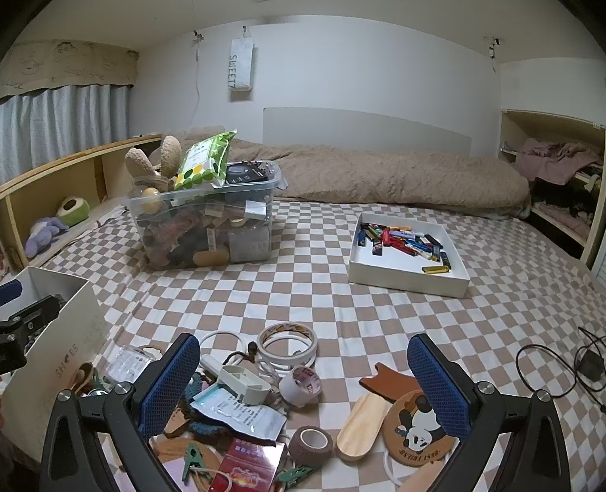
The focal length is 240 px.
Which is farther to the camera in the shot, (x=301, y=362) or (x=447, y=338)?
(x=447, y=338)

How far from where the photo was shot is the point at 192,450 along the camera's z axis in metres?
0.171

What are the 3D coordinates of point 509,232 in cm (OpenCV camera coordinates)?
(86.3, -7.6, 75.5)

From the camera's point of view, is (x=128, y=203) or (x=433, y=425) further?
(x=128, y=203)

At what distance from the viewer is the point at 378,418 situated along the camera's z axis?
21.1cm

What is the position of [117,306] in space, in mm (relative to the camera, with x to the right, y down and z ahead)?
(-392, 118, 394)

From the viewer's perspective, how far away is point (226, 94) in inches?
42.50

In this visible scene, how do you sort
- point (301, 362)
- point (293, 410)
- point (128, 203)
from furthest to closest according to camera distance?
point (128, 203) > point (301, 362) > point (293, 410)

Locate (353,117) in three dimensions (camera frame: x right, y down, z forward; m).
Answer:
(0.252, -0.662, 1.112)

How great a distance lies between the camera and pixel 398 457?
0.172m

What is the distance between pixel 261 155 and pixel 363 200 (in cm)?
49.4

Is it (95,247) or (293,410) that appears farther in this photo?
(95,247)

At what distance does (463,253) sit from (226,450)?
2.433ft

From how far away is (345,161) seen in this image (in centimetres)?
98.1

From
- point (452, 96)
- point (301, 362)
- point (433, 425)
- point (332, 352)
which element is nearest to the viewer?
point (433, 425)

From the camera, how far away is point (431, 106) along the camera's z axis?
1.036 metres

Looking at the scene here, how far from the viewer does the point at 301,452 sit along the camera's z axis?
0.171 m

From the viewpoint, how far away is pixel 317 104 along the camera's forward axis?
109.6cm

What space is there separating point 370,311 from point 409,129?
1.104 m

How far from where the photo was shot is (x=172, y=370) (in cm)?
7.7

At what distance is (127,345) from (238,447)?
0.888 feet

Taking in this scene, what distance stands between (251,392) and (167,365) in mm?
190

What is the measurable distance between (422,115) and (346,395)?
1.337m
